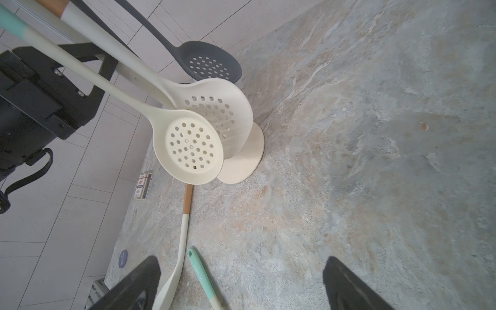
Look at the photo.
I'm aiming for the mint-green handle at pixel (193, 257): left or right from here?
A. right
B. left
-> B
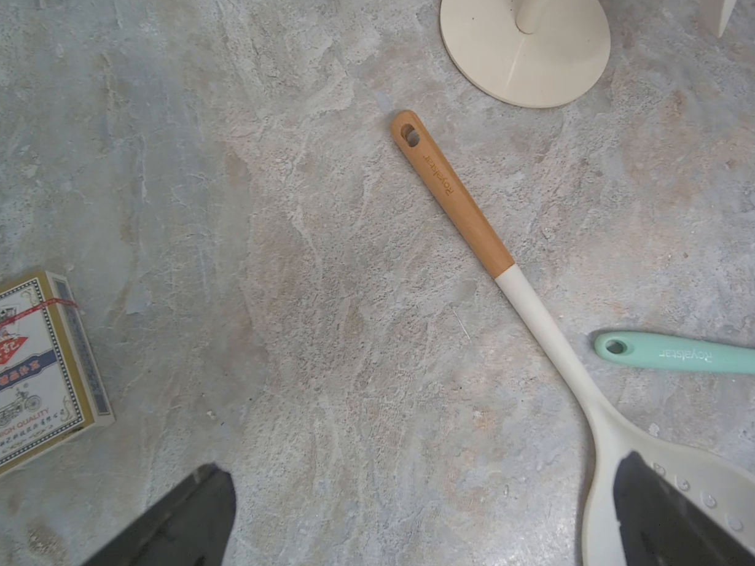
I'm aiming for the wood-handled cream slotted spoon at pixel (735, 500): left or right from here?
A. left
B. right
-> B
